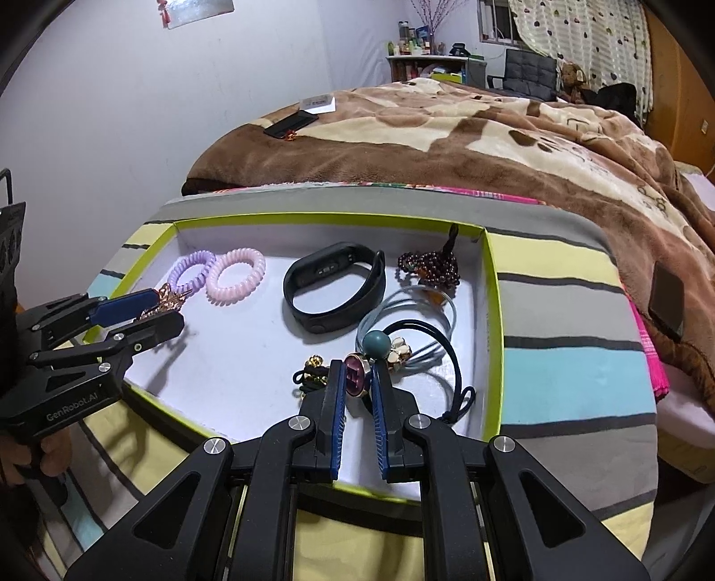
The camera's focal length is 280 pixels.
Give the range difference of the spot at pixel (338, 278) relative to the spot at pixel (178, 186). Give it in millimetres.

-965 millimetres

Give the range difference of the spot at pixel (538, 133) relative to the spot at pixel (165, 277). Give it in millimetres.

308 millimetres

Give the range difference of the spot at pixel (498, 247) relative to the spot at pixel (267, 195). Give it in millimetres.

-95 millimetres

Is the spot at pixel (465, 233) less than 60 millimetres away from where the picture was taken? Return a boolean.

false

